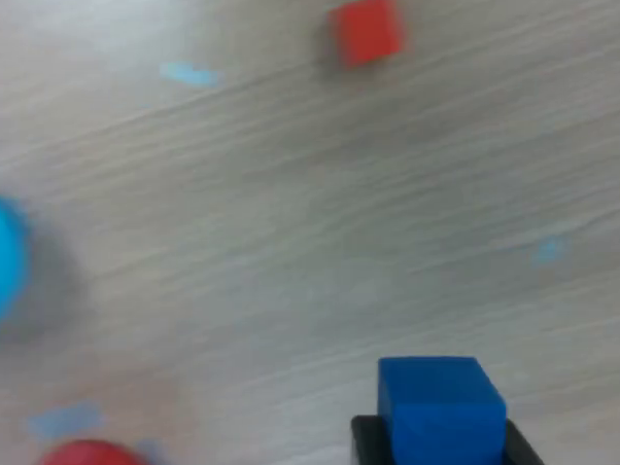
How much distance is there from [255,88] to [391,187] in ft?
0.287

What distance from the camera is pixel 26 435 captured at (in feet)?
1.279

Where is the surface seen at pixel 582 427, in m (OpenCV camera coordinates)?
(0.165, 0.119, 0.386)

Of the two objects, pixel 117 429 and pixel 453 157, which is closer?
pixel 453 157

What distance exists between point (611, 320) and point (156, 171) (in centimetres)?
26.7

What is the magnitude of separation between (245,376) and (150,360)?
56 mm

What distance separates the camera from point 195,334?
365 millimetres

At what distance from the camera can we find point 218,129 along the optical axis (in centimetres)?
32.4

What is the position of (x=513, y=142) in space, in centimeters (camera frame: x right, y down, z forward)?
(10.4, -4.6, 32.6)

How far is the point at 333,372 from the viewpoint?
374mm

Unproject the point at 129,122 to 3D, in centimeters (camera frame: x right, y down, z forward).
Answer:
(-9.2, -5.6, 32.3)

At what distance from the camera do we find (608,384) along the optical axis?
0.376 metres

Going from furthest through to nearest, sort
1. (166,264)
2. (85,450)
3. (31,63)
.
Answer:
(85,450), (166,264), (31,63)

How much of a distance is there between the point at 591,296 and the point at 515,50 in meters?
0.145

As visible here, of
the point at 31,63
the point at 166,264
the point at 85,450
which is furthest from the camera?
the point at 85,450

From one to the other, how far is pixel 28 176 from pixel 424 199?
21.0 centimetres

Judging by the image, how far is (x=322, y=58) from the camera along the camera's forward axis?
31.2 centimetres

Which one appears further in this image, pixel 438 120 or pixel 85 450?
pixel 85 450

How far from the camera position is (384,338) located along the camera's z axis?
36.6cm

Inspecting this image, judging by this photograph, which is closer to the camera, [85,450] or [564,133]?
[564,133]

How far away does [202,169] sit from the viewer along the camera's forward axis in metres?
0.332

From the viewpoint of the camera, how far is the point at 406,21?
30.6 cm

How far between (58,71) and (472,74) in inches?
8.07
